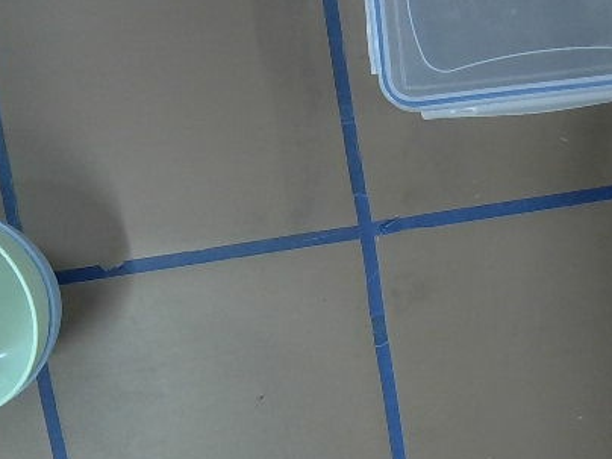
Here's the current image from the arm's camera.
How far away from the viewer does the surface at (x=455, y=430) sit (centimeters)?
51.1
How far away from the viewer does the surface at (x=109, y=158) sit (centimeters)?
50.9
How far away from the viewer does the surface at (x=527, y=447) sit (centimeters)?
50.9
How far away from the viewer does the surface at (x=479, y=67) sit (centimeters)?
42.5
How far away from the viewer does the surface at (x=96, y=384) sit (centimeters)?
52.1
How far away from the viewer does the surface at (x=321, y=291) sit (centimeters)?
50.9
